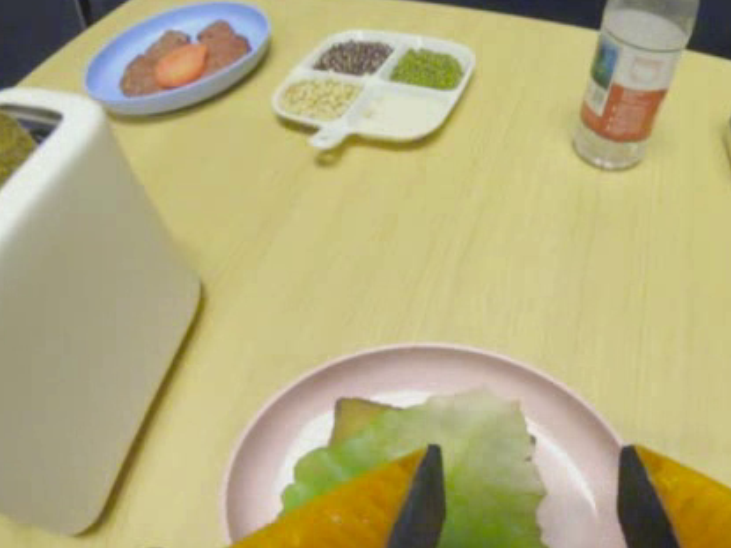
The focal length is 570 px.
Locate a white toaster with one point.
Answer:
[20, 340]

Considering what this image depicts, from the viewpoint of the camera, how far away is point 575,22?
65.1cm

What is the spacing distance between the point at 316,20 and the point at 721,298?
0.540 meters

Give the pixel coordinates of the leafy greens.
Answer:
(487, 508)

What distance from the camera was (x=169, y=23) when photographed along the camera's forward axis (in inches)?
22.55

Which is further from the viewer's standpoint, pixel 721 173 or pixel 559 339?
pixel 721 173

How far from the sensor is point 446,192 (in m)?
0.414

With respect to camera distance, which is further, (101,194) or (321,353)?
(321,353)

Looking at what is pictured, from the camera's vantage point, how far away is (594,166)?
0.418 meters

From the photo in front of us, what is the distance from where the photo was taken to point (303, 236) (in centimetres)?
39.9

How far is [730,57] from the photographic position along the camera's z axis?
23.90 inches

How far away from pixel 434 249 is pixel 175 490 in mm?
247

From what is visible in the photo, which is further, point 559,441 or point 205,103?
point 205,103

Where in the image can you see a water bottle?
(636,50)

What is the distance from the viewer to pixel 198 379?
1.099 feet

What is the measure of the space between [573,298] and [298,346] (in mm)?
175

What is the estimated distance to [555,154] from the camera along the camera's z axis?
17.05 inches

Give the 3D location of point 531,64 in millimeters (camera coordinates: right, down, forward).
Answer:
(158, -242, 518)

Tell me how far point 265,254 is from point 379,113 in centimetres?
16.8

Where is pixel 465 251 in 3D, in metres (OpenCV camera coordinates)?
(0.067, -0.018, 0.377)

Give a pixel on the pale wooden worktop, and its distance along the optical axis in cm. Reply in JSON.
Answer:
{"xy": [539, 270], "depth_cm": 36.0}

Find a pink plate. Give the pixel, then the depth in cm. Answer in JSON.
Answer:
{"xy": [585, 457], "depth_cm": 26.2}
